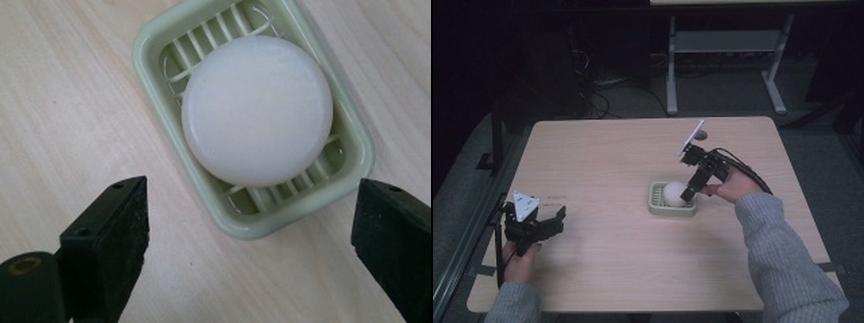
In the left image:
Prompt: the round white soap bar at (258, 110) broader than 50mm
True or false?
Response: true

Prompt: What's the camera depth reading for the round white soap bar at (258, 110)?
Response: approximately 129mm

